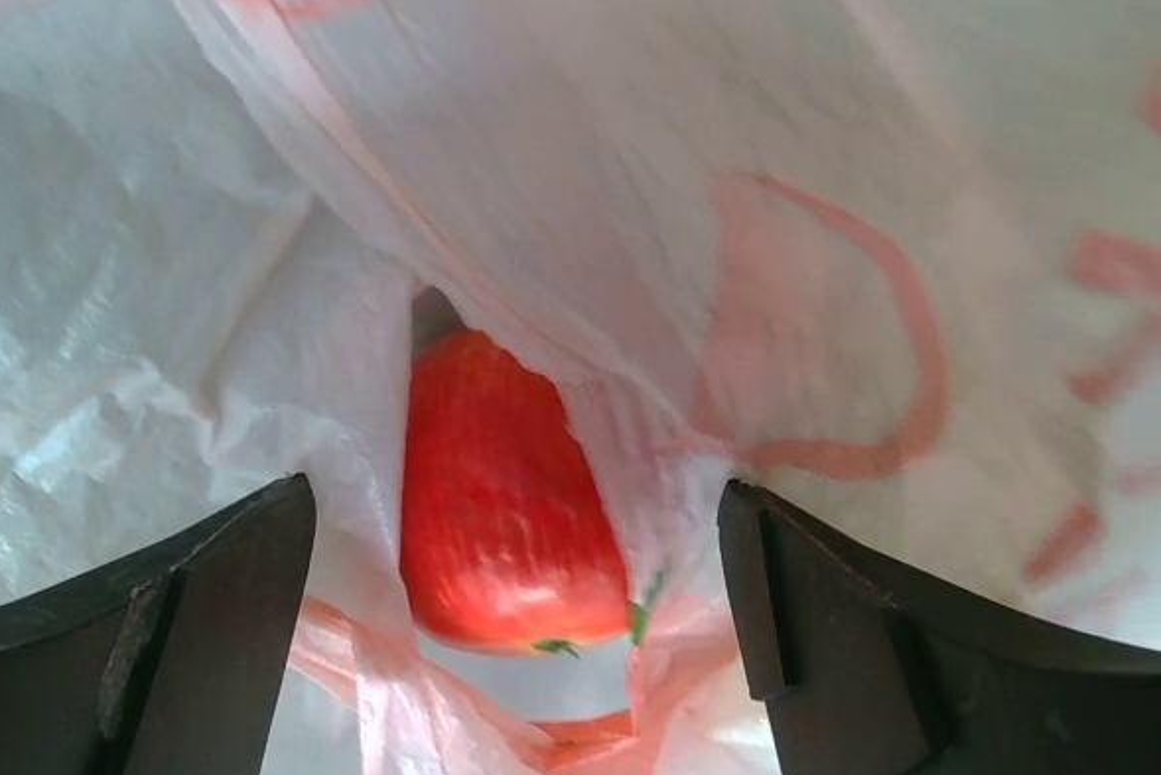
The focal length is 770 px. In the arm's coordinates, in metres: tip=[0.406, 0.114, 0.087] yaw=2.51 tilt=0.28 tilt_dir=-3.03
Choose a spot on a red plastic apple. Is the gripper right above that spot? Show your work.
Red plastic apple: at (487, 484)
Where the gripper would land: (518, 498)
Error right in the image ≈ -0.006 m
Error up in the image ≈ 0.002 m
Image right, in the arm's axes = (cos(yaw), sin(yaw)) = (cos(2.51), sin(2.51)) = (-0.807, 0.590)
Image up, in the arm's axes = (-sin(yaw), cos(yaw)) = (-0.590, -0.807)
Move = error right × image right + error up × image up = -0.006 × (-0.807, 0.590) + 0.002 × (-0.590, -0.807) = (0.004, -0.005) m
Target = tip + move = (0.406, 0.114) + (0.004, -0.005) = (0.410, 0.109) m
Distance to move = √(0.004² + (-0.005)²) = 0.006 m
Lined up (within 0.02 m)? 0.006 < 0.02, so yes
